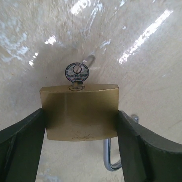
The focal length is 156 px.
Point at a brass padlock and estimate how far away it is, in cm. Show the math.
Pixel: (79, 110)
Edges: (45, 114), (117, 110)
Span in pixels = √((117 - 45)² + (114 - 110)²) = 72 px
True span ≈ 6.2 cm
Depth = focal length × true span / span in pixels = 156 × 6.2 / 72 = 13.4 cm
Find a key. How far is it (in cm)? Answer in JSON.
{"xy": [77, 73], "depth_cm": 12.9}
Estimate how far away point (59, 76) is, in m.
0.160
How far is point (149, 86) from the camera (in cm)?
17.4
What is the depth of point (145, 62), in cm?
16.3
